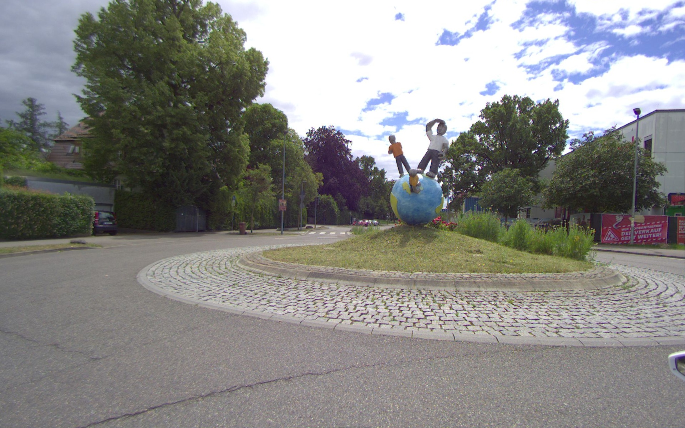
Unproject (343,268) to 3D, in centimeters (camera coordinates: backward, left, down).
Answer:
(-764, 4, 109)

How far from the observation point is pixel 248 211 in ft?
119

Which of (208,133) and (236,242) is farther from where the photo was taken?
(208,133)

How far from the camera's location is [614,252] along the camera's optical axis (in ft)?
57.1

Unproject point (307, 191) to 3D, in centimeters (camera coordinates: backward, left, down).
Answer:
(-4015, 435, -272)

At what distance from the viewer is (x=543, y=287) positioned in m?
6.79

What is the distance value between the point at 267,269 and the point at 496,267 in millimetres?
5141

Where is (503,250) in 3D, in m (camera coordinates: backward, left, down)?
(-9.97, -4.49, 0.94)

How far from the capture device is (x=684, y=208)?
23742mm

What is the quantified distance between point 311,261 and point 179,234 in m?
17.2

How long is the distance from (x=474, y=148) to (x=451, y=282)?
41831 mm

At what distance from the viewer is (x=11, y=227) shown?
619 inches

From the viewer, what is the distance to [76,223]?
61.1 feet

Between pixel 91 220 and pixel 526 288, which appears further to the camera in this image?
pixel 91 220

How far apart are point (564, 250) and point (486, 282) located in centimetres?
619

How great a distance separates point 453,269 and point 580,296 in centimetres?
224

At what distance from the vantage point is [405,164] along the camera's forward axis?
12536 millimetres

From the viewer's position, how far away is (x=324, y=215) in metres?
68.8

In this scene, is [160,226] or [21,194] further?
[160,226]

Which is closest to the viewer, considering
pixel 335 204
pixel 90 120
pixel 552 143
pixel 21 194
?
pixel 21 194

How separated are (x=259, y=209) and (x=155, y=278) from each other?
31.5 meters

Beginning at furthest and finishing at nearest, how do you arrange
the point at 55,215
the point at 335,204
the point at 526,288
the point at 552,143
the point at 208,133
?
1. the point at 335,204
2. the point at 552,143
3. the point at 208,133
4. the point at 55,215
5. the point at 526,288

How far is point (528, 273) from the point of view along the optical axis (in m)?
7.39
